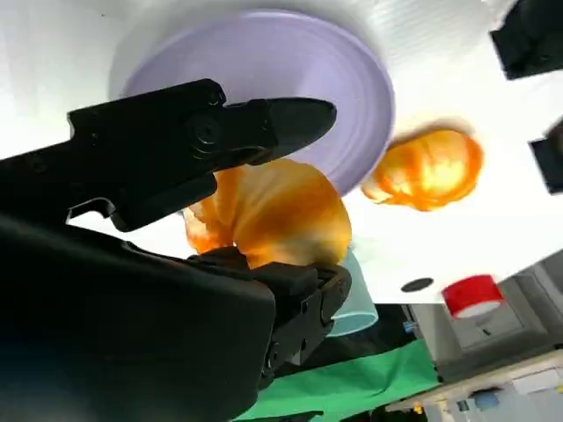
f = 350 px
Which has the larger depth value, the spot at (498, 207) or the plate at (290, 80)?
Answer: the spot at (498, 207)
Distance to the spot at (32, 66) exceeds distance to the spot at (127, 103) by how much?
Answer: 127 mm
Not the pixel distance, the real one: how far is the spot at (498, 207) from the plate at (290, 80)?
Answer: 335 mm
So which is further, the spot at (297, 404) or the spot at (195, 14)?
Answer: the spot at (297, 404)
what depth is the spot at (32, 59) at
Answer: 198 mm
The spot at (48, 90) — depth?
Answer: 214 mm
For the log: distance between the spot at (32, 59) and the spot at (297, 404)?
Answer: 921 mm
